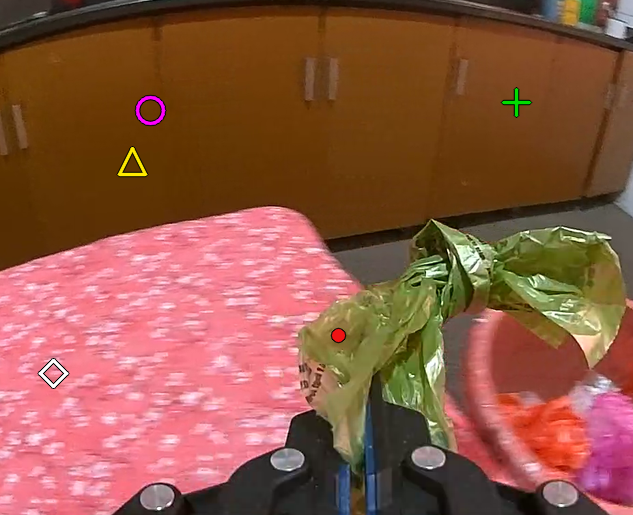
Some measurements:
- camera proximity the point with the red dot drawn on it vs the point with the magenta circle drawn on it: The point with the red dot drawn on it.
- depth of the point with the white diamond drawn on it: 29.5 cm.
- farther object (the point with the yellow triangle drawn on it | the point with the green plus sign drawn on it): The point with the green plus sign drawn on it.
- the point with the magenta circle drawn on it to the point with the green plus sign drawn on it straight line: 106.7 cm.
